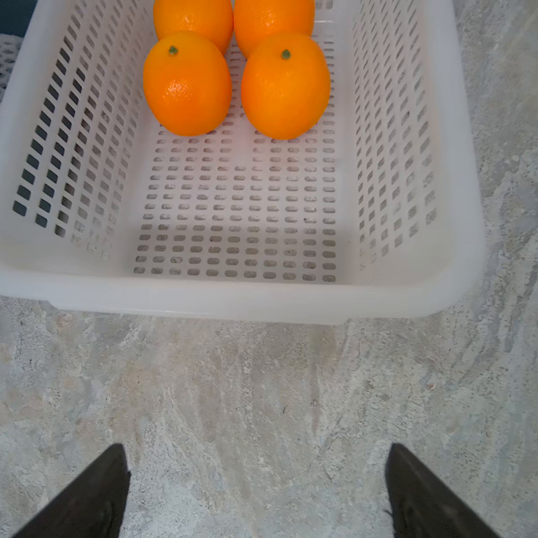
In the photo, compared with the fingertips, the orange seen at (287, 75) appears higher.
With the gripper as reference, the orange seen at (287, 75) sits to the right.
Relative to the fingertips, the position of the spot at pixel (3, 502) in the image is lower.
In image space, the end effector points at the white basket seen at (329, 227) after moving up.
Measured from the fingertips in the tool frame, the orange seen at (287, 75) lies 0.025 m to the right, 0.119 m up and 0.214 m forward.
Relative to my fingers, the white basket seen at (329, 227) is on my right.
